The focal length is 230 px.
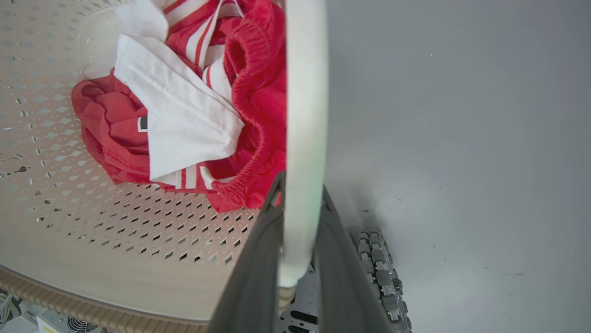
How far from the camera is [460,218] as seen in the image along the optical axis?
26.5 cm

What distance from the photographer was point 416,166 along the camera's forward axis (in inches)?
10.19

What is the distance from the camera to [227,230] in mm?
197

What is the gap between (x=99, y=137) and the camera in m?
0.229

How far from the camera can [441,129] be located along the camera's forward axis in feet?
0.790

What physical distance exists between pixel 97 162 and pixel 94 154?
0.010 meters

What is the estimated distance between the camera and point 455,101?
0.754ft

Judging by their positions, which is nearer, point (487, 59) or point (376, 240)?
point (487, 59)

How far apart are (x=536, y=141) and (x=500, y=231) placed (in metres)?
0.110

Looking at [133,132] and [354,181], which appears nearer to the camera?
[133,132]

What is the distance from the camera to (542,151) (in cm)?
22.5

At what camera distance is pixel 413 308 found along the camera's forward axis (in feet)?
1.057

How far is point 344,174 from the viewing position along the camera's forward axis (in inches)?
11.08

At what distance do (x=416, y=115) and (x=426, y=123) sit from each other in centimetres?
1.4

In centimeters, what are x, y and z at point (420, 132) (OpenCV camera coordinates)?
(13.8, -3.4, 24.6)

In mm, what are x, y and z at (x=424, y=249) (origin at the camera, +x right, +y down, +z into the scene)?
(167, 111, 289)

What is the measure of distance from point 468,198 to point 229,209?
0.867 feet

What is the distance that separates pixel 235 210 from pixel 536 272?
37.0 cm

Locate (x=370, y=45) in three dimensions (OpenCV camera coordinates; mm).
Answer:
(79, -120, 232)

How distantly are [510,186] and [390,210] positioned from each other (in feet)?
0.423
